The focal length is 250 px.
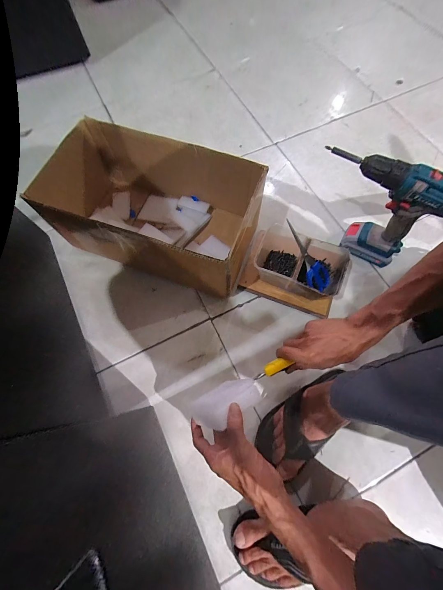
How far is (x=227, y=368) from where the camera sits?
51.4 cm

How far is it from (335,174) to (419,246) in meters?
0.281

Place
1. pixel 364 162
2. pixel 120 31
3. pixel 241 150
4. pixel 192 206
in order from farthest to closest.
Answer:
pixel 120 31, pixel 241 150, pixel 192 206, pixel 364 162

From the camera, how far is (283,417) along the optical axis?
450mm

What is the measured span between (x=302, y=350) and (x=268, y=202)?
16.84 inches

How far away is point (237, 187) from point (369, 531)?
0.617 meters

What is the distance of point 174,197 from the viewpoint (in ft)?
2.168

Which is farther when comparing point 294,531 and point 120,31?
point 120,31

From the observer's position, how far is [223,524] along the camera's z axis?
16.67 inches

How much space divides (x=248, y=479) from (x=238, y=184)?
0.531m

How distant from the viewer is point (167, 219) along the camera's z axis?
607 millimetres

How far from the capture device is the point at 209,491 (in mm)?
439

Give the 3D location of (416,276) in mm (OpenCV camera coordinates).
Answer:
(266, -25, 340)

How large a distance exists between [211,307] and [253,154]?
469 millimetres

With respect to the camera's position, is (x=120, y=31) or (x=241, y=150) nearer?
(x=241, y=150)

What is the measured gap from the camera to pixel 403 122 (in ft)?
2.435

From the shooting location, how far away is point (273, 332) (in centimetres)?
53.3

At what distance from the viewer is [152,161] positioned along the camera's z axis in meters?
0.572

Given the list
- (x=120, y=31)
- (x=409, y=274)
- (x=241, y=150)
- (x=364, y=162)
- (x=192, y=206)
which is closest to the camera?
(x=409, y=274)

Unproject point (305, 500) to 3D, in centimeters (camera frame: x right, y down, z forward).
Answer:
(14.3, 35.1, 42.6)

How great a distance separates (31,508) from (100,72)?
114.3cm

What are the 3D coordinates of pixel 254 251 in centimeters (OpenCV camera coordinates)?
(7.7, -10.1, 57.7)

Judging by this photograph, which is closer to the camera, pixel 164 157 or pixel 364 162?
pixel 364 162
